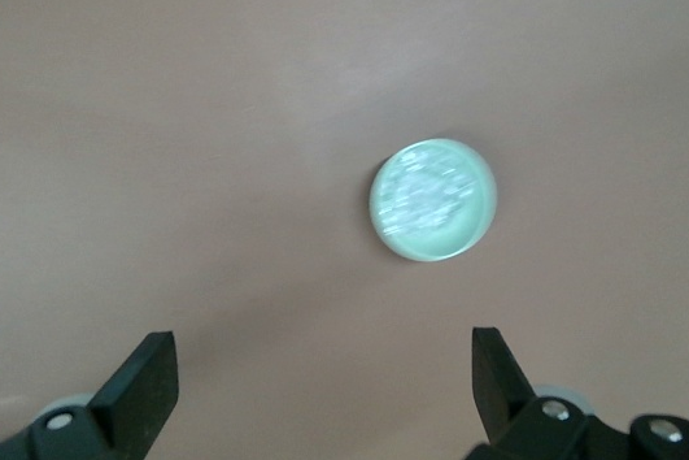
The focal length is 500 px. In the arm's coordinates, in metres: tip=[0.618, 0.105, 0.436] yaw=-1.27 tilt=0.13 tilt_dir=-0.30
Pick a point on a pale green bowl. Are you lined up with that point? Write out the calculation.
Pale green bowl: pixel (466, 225)
Spot straight below the gripper: (318, 203)
Offset right in the picture ≈ 0.172 m
Offset up in the picture ≈ -0.027 m
Picture right, in the arm's axes = (cos(yaw), sin(yaw)) = (cos(-1.27), sin(-1.27)) = (0.296, -0.955)
Picture up, in the arm's axes = (-sin(yaw), cos(yaw)) = (0.955, 0.296)
Move = offset right × picture right + offset up × picture up = 0.172 × (0.296, -0.955) + (-0.027) × (0.955, 0.296) = (0.025, -0.172) m
New position = tip + move = (0.618, 0.105) + (0.025, -0.172) = (0.643, -0.067) m
Distance to move = √(0.025² + (-0.172)²) = 0.174 m
Lined up (within 0.02 m)? 0.174 ≥ 0.02, so no
